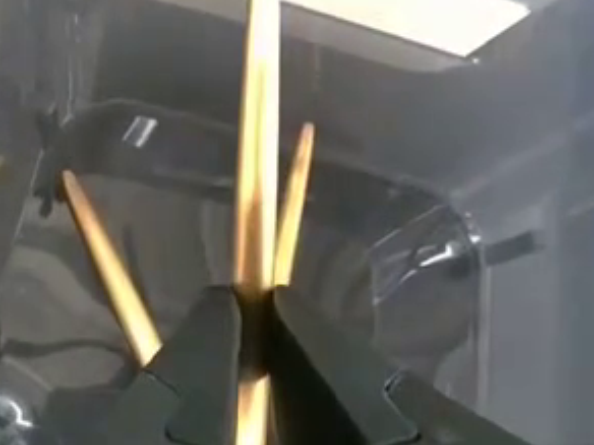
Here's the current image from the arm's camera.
Tell me the distance between the camera and the point at <220, 263>. (Unit: centimeters) 16.3 centimeters
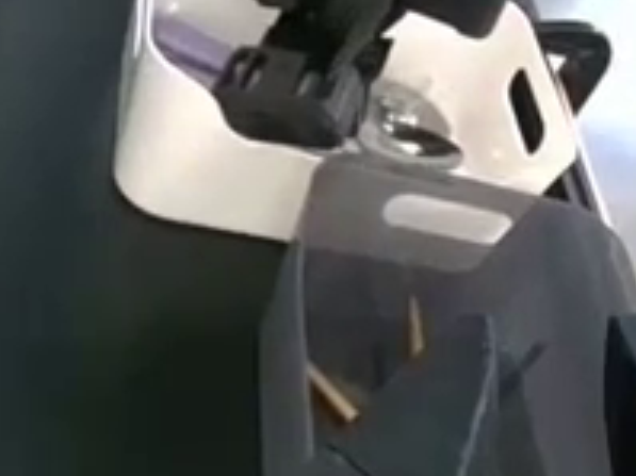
Tell me the distance between the camera and the point at <81, 471>. (Unit: centimeters) 37.2 centimeters
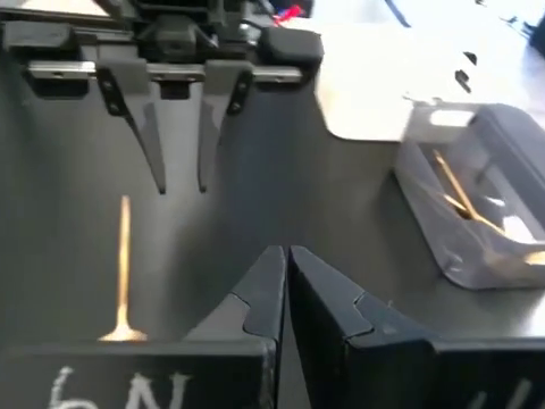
Tell me the distance between the camera and the point at <51, 366>. (Unit: centimeters) 3.3 centimeters
